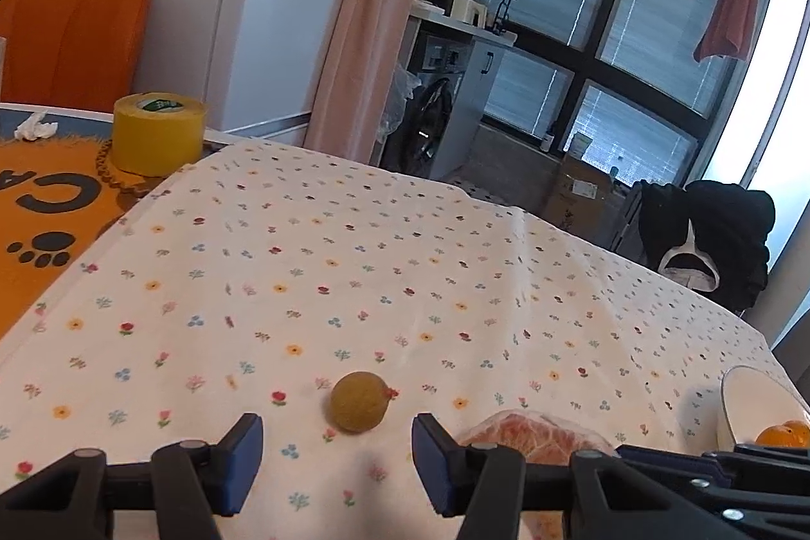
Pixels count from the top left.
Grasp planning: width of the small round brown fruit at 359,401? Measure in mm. 25 mm.
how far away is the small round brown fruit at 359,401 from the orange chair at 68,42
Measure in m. 0.957 m.
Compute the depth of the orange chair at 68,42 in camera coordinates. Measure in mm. 730 mm.
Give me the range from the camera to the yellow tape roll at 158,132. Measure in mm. 328 mm.
